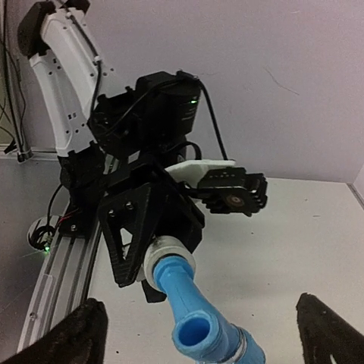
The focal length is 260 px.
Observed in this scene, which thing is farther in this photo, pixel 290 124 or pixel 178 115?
pixel 290 124

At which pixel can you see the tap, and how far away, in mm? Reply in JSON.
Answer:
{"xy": [191, 303], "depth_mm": 120}

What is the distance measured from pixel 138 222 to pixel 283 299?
366mm

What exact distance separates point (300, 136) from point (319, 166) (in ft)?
0.448

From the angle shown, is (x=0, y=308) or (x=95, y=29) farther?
(x=95, y=29)

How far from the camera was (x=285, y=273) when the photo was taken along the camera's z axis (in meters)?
0.470

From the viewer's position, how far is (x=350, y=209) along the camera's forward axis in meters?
0.641

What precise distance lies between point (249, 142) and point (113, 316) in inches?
20.80

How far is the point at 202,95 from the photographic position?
60.3cm

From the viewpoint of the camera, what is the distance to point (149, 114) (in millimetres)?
259

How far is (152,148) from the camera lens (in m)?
0.280

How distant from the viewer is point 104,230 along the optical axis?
0.216 m

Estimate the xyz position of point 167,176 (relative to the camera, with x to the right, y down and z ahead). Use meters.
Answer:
(-0.013, -0.005, 0.232)

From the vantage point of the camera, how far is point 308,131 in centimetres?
65.1

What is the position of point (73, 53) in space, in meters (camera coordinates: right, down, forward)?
(-0.151, -0.174, 0.308)

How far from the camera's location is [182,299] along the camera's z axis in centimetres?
12.6

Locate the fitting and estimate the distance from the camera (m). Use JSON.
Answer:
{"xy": [162, 254], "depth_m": 0.176}

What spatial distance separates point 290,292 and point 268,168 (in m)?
0.388

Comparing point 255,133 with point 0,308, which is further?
point 255,133
